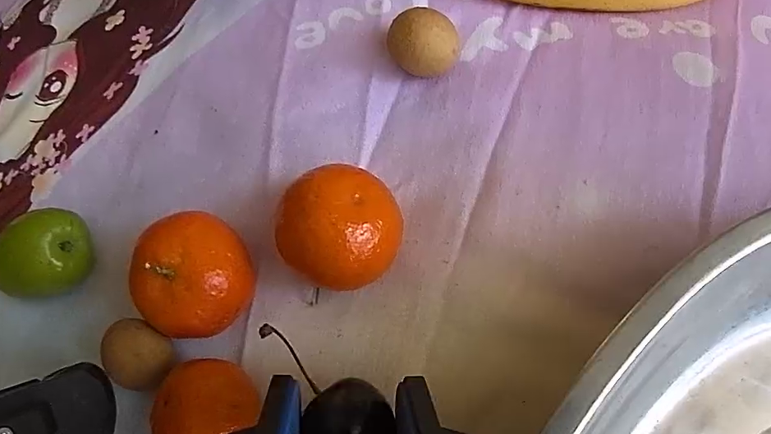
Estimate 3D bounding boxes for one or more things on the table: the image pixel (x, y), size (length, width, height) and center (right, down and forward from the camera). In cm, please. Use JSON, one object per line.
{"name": "brown longan fruit", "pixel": [423, 41], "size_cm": [2.4, 2.0, 1.9], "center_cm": [1.4, -5.9, 17.0]}

